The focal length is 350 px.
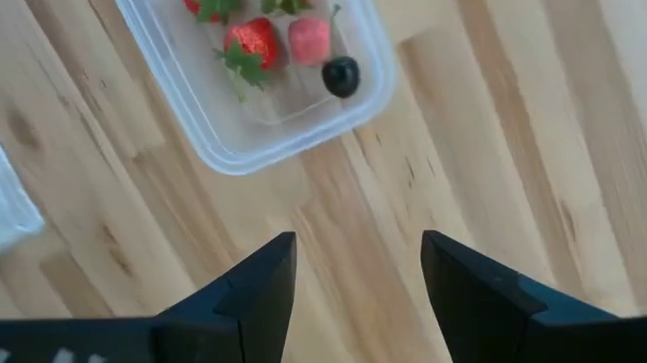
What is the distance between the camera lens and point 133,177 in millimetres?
274

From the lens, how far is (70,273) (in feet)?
1.005

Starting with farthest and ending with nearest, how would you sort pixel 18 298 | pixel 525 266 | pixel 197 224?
pixel 18 298
pixel 197 224
pixel 525 266

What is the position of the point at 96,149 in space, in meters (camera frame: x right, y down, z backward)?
(-0.175, -0.025, -0.272)

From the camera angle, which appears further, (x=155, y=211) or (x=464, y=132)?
(x=155, y=211)

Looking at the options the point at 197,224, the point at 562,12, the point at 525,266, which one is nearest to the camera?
the point at 562,12

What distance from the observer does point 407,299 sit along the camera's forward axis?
0.883 ft

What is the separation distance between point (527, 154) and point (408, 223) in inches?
3.58

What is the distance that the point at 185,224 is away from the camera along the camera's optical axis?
10.94 inches

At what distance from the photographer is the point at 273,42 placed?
231mm

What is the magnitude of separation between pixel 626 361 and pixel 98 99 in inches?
12.25

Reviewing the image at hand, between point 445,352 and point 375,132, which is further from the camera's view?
point 445,352

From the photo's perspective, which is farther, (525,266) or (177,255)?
(177,255)

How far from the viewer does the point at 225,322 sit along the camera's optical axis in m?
0.056

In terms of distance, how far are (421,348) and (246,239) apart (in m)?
0.167

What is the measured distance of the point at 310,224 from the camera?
0.864 ft

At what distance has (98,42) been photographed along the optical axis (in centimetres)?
25.0

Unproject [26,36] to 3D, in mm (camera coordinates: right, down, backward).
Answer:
(-216, -105, -257)

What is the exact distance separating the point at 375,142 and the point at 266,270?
0.176m

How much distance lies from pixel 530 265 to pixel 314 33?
0.720 ft

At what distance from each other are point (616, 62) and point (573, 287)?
0.502 feet

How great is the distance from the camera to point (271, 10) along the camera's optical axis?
0.226m

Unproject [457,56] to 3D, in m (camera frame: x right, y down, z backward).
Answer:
(0.085, -0.079, -0.219)
